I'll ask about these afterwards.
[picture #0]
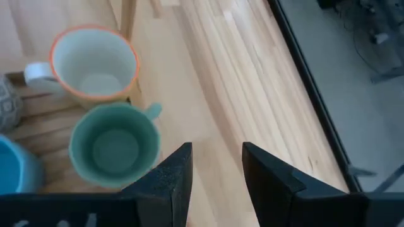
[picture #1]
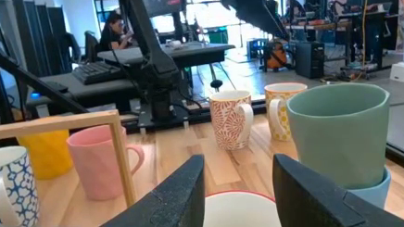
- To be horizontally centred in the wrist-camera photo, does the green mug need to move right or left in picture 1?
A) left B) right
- A) left
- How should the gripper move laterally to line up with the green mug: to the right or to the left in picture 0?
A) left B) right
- A) left
